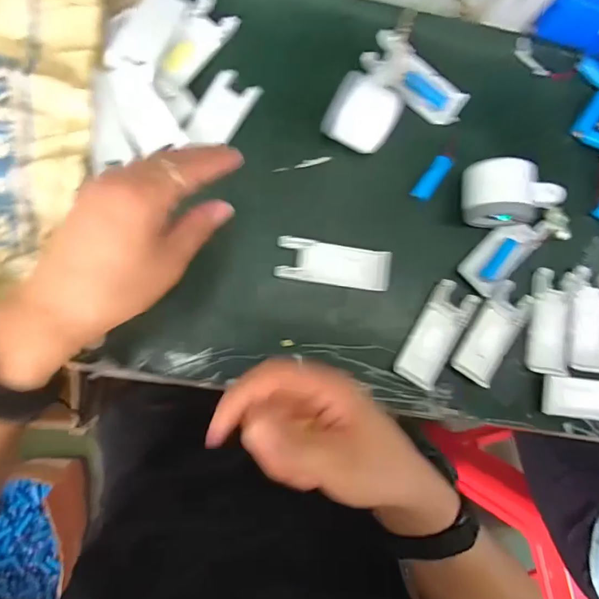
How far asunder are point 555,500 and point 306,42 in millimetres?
726

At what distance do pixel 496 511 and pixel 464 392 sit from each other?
24.77 inches

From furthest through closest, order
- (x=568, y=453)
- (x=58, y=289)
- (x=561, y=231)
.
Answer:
(x=568, y=453)
(x=561, y=231)
(x=58, y=289)

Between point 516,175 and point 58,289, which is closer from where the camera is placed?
point 58,289

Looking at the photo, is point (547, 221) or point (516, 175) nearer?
point (516, 175)

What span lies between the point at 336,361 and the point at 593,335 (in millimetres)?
272

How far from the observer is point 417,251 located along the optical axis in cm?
44.3

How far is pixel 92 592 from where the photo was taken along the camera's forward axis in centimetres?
31.0

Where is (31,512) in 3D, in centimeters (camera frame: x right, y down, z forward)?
(-66.6, 52.7, 103.1)

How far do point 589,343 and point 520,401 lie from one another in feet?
0.312

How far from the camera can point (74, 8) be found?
1.174ft

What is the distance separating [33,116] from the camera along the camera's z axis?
344mm

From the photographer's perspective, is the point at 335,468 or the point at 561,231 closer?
the point at 335,468

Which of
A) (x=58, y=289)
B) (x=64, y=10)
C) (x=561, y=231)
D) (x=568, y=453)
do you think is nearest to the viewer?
(x=58, y=289)

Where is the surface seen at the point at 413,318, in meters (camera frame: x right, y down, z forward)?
(0.113, 0.018, 0.440)

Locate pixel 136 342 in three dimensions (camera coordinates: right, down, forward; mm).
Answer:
(-155, 41, 399)

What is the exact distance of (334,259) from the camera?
0.423m

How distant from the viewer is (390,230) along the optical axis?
1.449 feet

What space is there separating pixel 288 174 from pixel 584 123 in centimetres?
32.4

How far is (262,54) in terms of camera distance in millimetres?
417

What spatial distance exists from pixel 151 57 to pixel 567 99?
43.4 centimetres

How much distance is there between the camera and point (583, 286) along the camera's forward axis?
46.4 centimetres

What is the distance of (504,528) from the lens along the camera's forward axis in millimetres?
913
